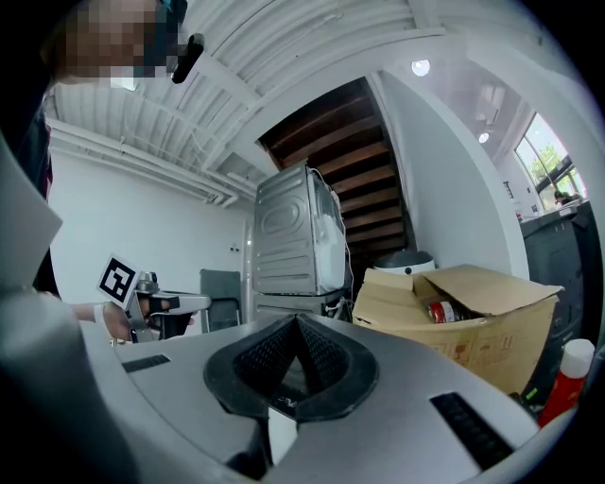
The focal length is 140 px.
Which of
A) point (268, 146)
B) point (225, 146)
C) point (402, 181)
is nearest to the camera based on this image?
point (225, 146)

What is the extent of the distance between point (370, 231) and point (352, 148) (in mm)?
1169

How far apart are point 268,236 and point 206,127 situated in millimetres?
1592

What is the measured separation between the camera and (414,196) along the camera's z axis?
1.405 metres

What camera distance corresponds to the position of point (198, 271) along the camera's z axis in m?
1.749

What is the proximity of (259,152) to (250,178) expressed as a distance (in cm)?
69.8

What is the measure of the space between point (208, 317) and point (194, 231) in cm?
124.0

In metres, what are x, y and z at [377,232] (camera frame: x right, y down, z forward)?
(1.096, -0.137, 1.943)

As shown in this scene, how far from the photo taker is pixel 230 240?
2.294m

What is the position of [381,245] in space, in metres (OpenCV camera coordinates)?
(1.236, 0.061, 2.074)

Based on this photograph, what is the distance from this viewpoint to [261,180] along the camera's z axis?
2161mm

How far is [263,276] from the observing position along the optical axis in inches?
34.51

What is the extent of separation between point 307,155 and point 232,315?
2326 millimetres

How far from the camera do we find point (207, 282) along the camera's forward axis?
1.689 metres

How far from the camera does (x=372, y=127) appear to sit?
1079mm

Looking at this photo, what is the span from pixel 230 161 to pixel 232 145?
19.83 inches

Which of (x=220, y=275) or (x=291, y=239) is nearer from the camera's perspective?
(x=291, y=239)

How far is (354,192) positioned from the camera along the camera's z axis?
1655 millimetres

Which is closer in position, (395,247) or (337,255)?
(337,255)

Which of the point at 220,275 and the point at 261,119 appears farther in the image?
the point at 220,275

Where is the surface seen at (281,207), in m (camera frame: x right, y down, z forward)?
(-0.137, -0.219, 0.901)

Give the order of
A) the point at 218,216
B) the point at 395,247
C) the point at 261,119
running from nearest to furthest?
the point at 261,119 → the point at 395,247 → the point at 218,216

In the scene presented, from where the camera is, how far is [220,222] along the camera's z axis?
2.210m
